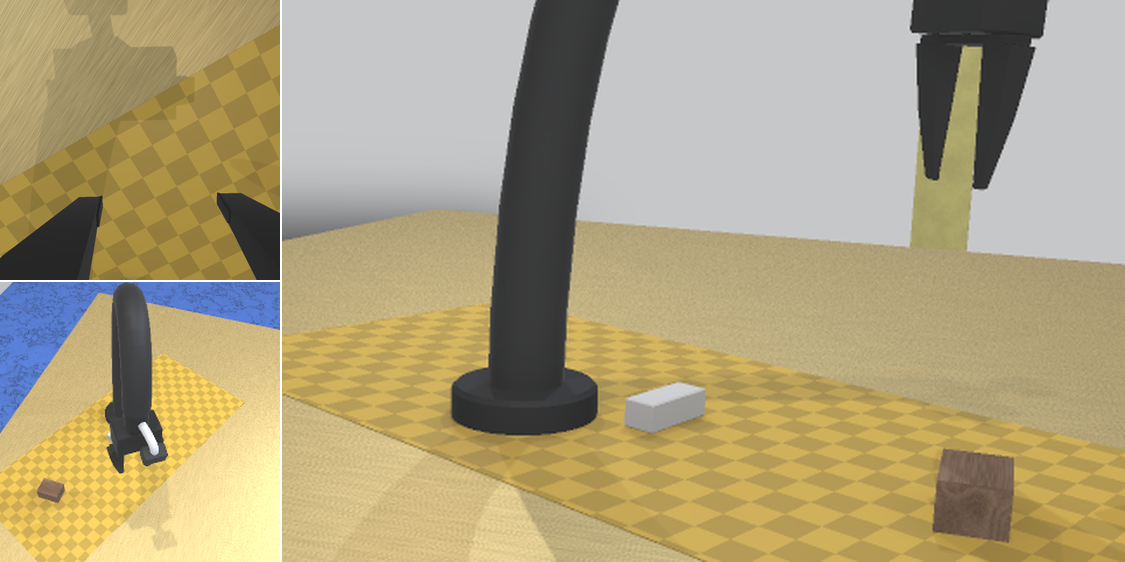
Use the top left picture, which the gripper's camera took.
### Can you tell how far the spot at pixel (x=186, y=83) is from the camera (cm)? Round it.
27

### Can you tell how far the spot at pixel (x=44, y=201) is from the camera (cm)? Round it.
30

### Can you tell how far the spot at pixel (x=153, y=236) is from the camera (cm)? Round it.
31

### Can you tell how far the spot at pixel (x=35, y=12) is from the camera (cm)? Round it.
25

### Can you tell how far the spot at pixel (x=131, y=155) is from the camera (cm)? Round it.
29

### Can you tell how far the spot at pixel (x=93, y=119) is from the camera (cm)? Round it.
28

